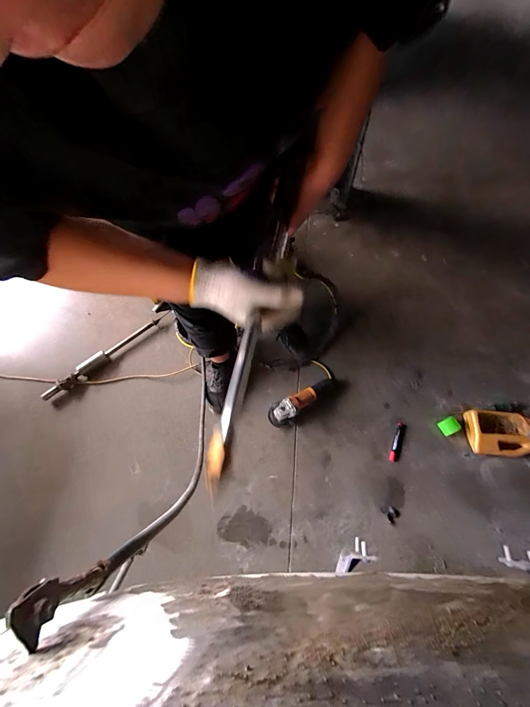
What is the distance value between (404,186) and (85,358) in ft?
6.459

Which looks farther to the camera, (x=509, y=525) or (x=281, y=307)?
(x=509, y=525)

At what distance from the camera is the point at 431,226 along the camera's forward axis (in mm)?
1648

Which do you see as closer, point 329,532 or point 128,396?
point 329,532

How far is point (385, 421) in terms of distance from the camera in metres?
1.162

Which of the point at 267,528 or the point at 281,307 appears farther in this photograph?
the point at 267,528

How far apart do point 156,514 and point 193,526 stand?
0.453ft

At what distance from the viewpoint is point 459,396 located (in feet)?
3.895

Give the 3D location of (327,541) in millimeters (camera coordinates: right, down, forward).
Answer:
(210, 631, 998)

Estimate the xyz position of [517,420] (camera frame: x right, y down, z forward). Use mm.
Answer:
(938, 247, 1103)

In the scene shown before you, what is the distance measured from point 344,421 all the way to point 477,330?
2.401ft

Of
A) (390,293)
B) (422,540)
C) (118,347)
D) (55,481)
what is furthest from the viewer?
(390,293)

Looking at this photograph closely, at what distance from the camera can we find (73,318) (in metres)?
1.432

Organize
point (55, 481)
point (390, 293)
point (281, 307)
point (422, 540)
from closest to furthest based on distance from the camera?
point (281, 307)
point (422, 540)
point (55, 481)
point (390, 293)

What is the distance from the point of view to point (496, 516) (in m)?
1.015

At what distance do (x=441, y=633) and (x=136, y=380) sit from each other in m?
1.290

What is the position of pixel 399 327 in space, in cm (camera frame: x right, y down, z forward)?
(64.2, -12.6, 142.1)

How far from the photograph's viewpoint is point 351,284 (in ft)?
5.106

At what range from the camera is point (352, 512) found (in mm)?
1044

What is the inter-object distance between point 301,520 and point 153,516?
20.59 inches

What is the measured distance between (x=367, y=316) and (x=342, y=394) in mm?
466

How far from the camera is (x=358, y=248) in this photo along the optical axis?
1.600m

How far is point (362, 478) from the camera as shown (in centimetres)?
109.0
